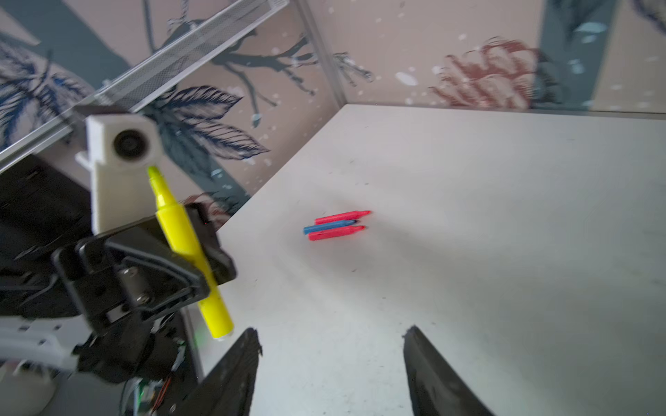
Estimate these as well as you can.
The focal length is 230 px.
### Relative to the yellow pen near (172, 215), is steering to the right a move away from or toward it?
away from

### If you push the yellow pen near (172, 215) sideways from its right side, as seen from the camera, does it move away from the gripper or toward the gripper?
away from the gripper

